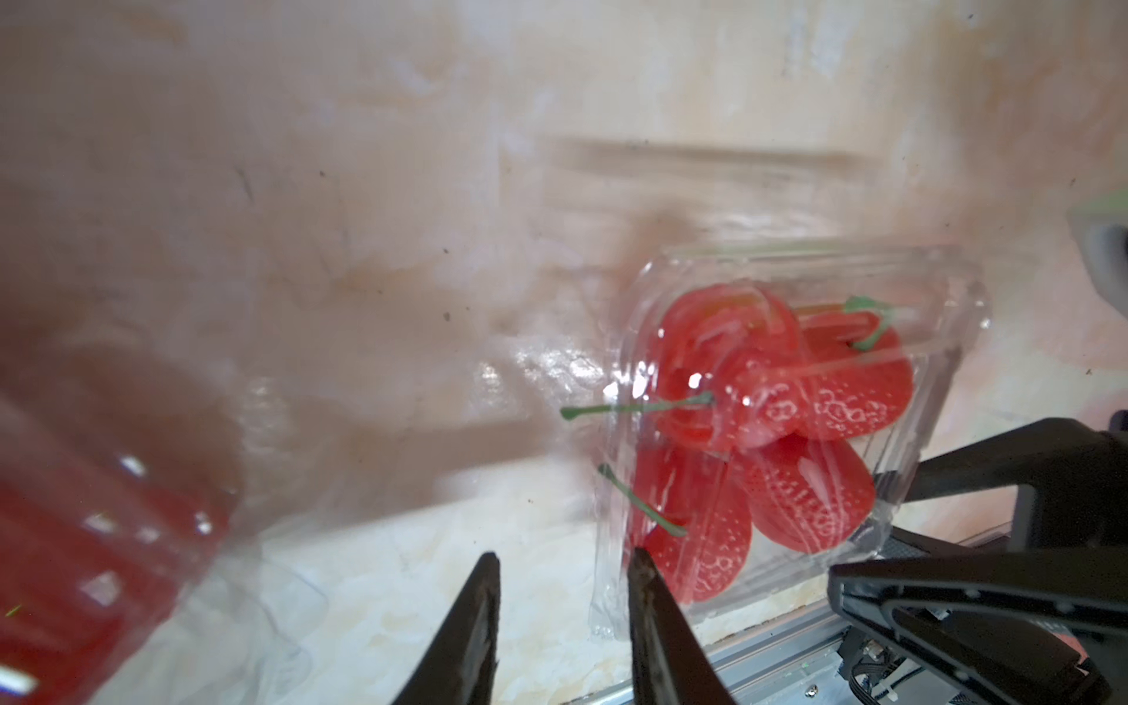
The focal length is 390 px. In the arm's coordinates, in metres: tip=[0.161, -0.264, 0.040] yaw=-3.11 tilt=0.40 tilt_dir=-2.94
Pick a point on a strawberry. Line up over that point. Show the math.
Strawberry: pixel (805, 478)
Going straight down, the gripper lands at: (524, 493)
Error right in the image ≈ 0.069 m
Error up in the image ≈ 0.010 m
Image right, in the arm's axes = (cos(yaw), sin(yaw)) = (cos(-3.11), sin(-3.11)) = (-1.000, -0.032)
Image up, in the arm's axes = (-sin(yaw), cos(yaw)) = (0.032, -1.000)
Move = error right * image right + error up * image up = 0.069 * (-1.000, -0.032) + 0.010 * (0.032, -1.000) = (-0.069, -0.012) m
Goal = tip + move = (0.161, -0.264) + (-0.069, -0.012) = (0.092, -0.276) m
Distance to move = sqrt((-0.069)^2 + (-0.012)^2) = 0.070 m
Lined up before moving (within 0.02 m)? 0.070 >= 0.02, so no
